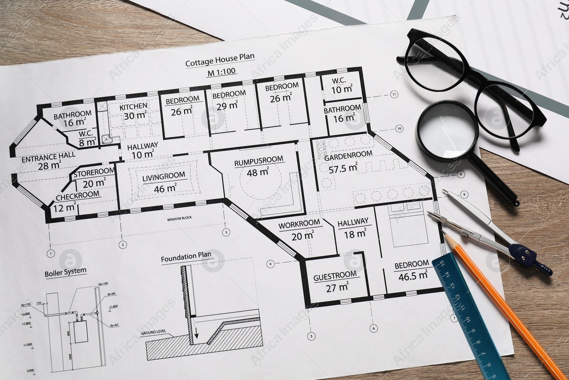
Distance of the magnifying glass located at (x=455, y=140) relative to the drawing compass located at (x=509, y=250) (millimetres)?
I get 98 mm.

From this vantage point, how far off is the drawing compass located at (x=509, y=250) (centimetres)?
I'd estimate 36.8 cm.

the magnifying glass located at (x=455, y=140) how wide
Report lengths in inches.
Something like 1.8 in.

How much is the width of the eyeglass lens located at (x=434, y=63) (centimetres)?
Roughly 4.7 cm.

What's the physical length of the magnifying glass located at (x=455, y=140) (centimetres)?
About 10.9 cm, I think.

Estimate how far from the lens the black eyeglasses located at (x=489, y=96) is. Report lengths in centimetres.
Roughly 38.1 cm.

